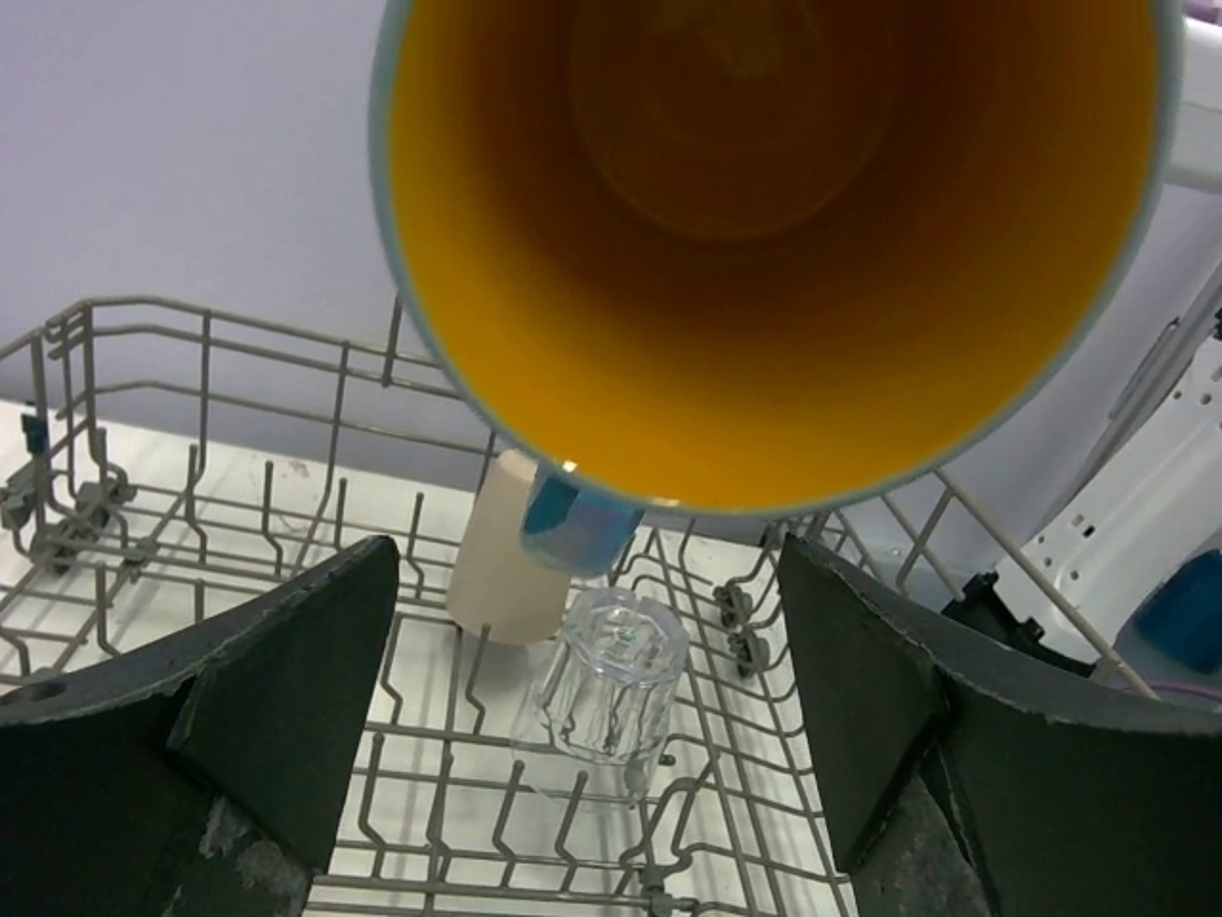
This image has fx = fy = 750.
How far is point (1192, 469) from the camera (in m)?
0.396
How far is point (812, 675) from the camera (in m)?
0.123
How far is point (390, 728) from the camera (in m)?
0.397
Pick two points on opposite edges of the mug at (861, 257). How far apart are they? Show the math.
Real size ~ 8.8 cm
Edges: (388, 257), (1131, 257)
Size in pixels = 1131 - 388 = 743 px
